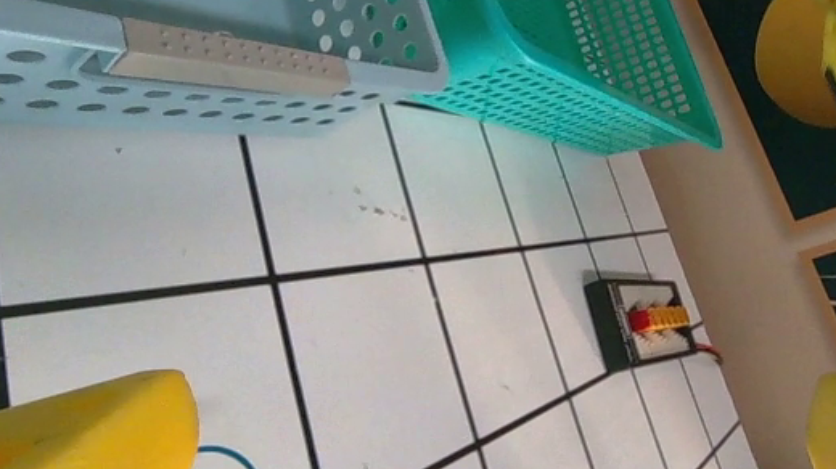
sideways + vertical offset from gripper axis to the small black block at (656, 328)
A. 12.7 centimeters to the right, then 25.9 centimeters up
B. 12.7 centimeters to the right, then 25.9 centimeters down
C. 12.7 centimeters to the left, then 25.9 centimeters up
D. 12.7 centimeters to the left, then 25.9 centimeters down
B. 12.7 centimeters to the right, then 25.9 centimeters down
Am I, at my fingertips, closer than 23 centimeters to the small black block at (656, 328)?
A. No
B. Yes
A. No
